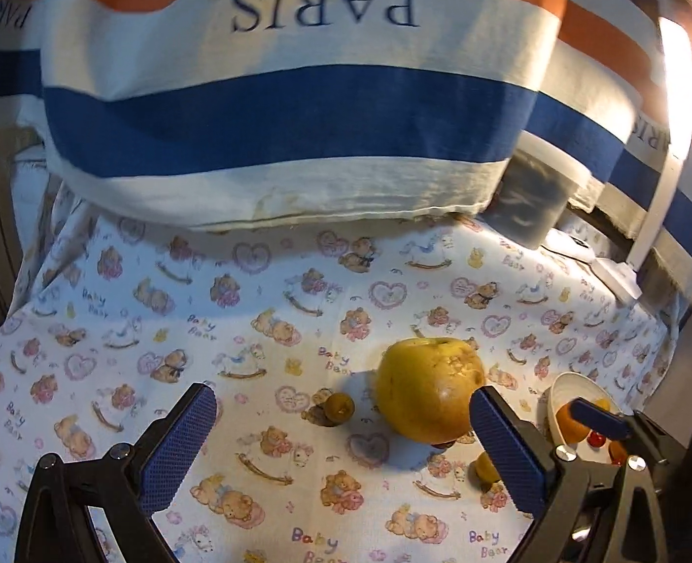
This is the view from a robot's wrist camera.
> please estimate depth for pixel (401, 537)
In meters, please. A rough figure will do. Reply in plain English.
0.15 m from the camera.
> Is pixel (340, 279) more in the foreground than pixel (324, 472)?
no
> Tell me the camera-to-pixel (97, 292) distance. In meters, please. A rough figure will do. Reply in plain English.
0.24 m from the camera.
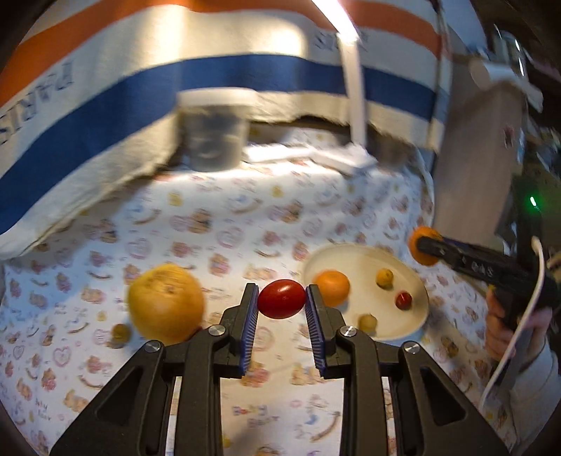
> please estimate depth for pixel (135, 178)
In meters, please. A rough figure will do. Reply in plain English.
0.21 m from the camera.
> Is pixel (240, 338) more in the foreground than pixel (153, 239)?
yes
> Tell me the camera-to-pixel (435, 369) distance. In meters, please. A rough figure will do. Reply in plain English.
0.05 m from the camera.
